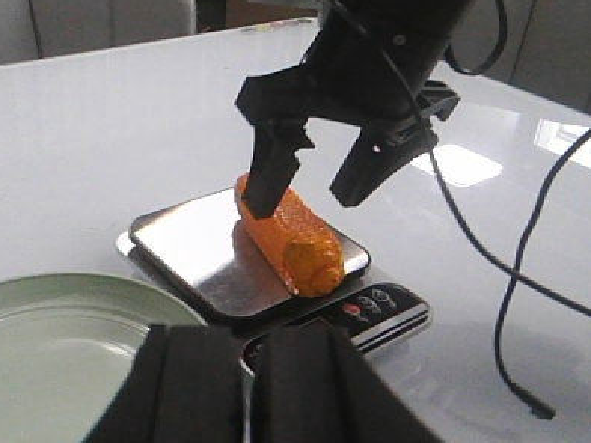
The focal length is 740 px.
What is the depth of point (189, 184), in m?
0.687
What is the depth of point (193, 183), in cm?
69.1
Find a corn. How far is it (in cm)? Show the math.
Pixel: (299, 244)
Opposite edges: (261, 252), (313, 214)
Apparent span = √((313 − 261)² + (252 − 214)²) = 64 px
Physical span ≈ 4.4 cm
Distance from the camera = focal length × physical span / apparent span = 740 × 4.4 / 64 = 50.9 cm
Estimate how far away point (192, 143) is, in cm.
76.4
